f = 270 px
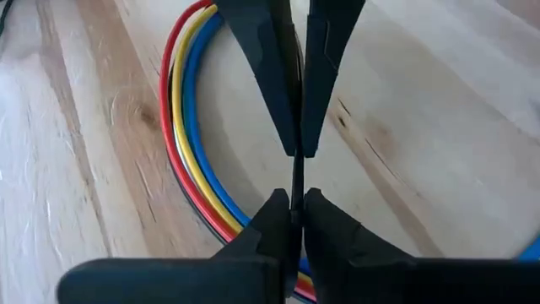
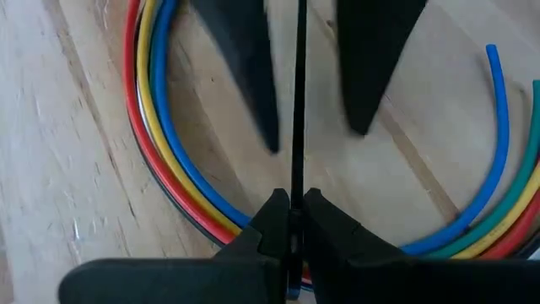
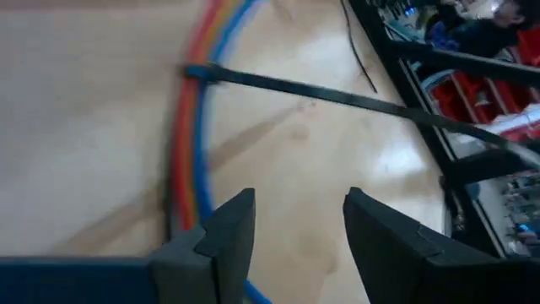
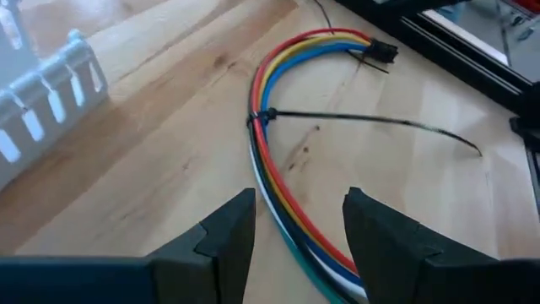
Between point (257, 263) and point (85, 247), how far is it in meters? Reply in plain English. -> Taking depth into account, point (85, 247) and point (257, 263) are 0.087 m apart.
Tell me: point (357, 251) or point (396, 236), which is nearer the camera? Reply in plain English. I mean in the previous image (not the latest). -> When point (357, 251) and point (396, 236) are compared by distance to the camera, the closer is point (396, 236).
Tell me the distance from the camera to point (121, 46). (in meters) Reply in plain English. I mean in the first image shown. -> The distance between the lens and point (121, 46) is 0.186 m.
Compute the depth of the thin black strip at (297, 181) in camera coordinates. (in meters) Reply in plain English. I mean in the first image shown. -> The thin black strip at (297, 181) sits 0.105 m from the camera.
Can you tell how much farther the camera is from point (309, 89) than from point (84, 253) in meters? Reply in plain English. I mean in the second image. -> The depth gap between point (84, 253) and the farther point (309, 89) is 0.044 m.
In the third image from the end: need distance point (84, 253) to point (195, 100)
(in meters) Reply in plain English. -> The distance from point (84, 253) to point (195, 100) is 0.078 m.
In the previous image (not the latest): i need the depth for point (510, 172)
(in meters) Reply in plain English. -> Point (510, 172) sits 0.386 m from the camera.
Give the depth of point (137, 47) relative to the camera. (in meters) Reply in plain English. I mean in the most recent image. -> From where the picture was taken, point (137, 47) is about 0.211 m away.
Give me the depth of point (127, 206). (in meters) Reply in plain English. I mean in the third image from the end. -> The distance from the camera to point (127, 206) is 0.110 m.
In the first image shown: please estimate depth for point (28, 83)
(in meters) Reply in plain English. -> The distance between the camera and point (28, 83) comes out to 0.169 m.
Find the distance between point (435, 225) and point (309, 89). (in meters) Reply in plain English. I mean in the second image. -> Measured point to point, point (435, 225) and point (309, 89) are 0.089 m apart.
